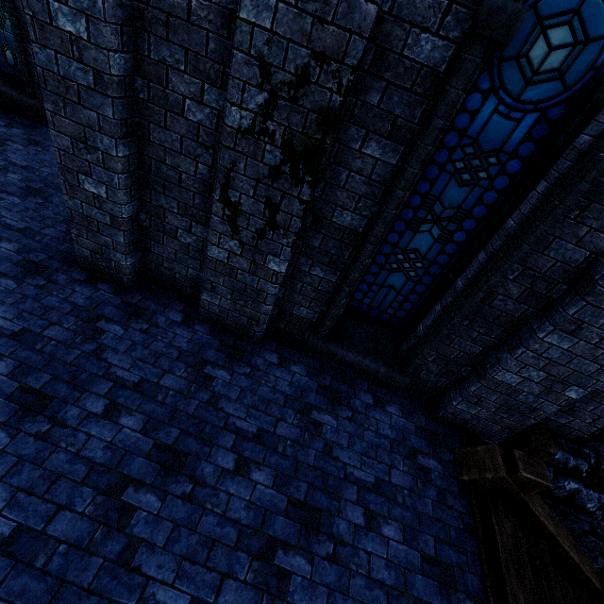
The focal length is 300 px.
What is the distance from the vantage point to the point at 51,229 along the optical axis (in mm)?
4809

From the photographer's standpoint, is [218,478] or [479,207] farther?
[479,207]

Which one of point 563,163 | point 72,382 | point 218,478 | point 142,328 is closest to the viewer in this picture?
point 563,163

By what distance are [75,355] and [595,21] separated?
5773 millimetres

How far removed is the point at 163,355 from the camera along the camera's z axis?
3.86 m

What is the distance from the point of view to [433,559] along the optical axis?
3156 mm

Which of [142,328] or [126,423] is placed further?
[142,328]

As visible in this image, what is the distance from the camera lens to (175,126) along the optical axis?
10.4ft

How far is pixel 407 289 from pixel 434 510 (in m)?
2.68

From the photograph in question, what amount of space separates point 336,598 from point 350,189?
383 centimetres

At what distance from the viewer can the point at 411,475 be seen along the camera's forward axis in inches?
147

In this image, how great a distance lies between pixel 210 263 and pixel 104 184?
4.81 feet

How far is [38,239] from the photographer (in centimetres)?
459

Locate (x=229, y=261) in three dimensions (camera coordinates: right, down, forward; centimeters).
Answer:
(-88, -49, 369)

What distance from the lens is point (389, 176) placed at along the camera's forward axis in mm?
2949

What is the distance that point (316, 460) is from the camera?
11.5 ft

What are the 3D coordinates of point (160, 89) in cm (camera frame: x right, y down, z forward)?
(-140, -211, 300)

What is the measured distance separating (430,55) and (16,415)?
4.87 metres

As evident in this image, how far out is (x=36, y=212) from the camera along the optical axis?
4.98 meters

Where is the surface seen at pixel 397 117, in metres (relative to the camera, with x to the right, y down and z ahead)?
(0.84, -1.62, 2.65)

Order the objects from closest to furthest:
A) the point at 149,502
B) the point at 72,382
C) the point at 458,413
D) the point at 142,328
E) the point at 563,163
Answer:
the point at 563,163 < the point at 149,502 < the point at 72,382 < the point at 142,328 < the point at 458,413

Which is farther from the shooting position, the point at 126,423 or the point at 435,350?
the point at 435,350

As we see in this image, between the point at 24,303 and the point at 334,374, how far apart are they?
416cm
